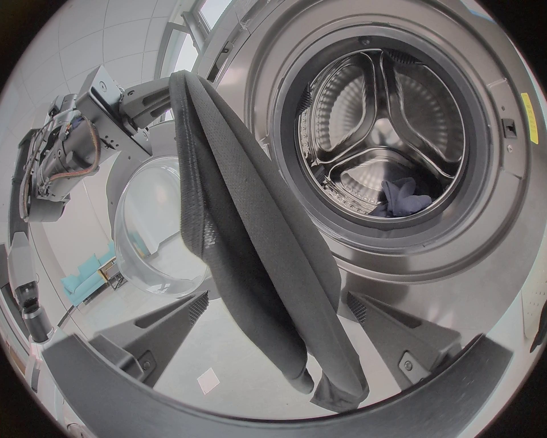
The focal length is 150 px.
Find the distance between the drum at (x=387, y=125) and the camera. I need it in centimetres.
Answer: 29.3 centimetres
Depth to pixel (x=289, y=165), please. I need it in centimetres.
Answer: 27.2 centimetres
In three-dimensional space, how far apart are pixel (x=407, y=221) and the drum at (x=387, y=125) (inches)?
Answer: 11.0 inches
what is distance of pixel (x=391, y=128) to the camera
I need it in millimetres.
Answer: 290 millimetres
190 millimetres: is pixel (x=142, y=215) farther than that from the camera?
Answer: Yes
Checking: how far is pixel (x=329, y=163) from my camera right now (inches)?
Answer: 19.4 inches
